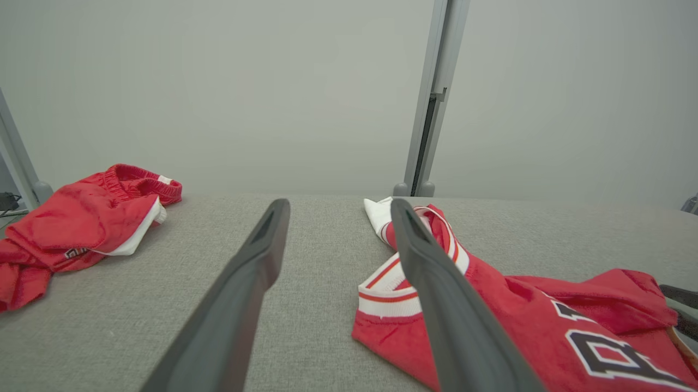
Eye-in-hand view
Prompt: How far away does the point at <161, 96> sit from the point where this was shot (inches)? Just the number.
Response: 23.9

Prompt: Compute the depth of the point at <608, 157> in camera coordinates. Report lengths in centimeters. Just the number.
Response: 75.5

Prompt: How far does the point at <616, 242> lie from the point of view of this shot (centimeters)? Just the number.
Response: 33.6

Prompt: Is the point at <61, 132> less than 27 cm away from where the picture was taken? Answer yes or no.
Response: no

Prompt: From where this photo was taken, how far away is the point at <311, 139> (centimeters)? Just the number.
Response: 68.1

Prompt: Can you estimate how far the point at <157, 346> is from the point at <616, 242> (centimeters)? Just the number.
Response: 51.6

